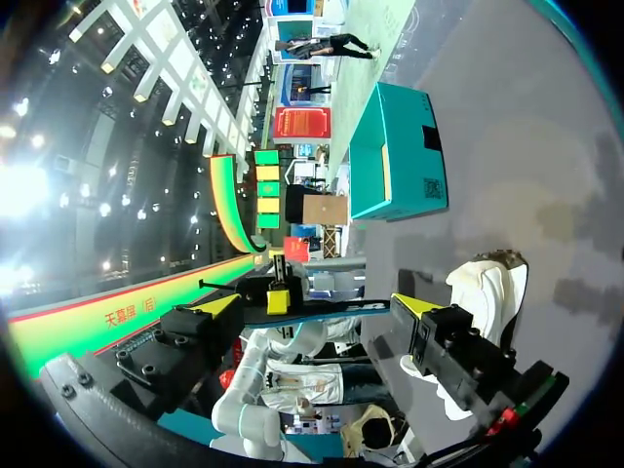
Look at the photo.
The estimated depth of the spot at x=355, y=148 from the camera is 74.2 cm.
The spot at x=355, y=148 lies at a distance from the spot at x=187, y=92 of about 730.5 cm.
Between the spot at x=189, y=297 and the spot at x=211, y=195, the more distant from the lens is the spot at x=211, y=195.
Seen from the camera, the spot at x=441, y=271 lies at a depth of 38.8 cm.
